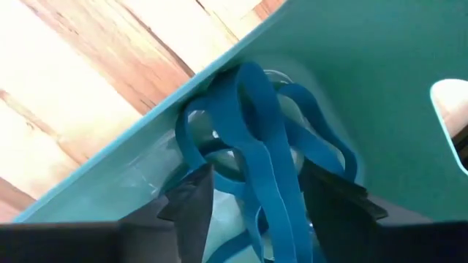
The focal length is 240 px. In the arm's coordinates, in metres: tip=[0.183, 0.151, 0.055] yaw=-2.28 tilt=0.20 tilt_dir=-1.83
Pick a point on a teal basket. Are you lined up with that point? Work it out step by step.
Teal basket: pixel (368, 76)
Going straight down, the gripper lands at: (237, 134)
Offset right in the image: about 0.061 m
Offset up in the image: about 0.043 m
Image right, in the arm's axes = (cos(yaw), sin(yaw)) = (cos(-2.28), sin(-2.28)) = (-0.651, -0.759)
Image up, in the arm's axes = (-sin(yaw), cos(yaw)) = (0.759, -0.651)
Move = offset right * image right + offset up * image up = 0.061 * (-0.651, -0.759) + 0.043 * (0.759, -0.651) = (-0.007, -0.074) m
New position = tip + move = (0.183, 0.151) + (-0.007, -0.074) = (0.176, 0.077) m
Length of the move = sqrt((-0.007)^2 + (-0.074)^2) = 0.074 m
Lined up (within 0.02 m)? 0.074 >= 0.02, so no
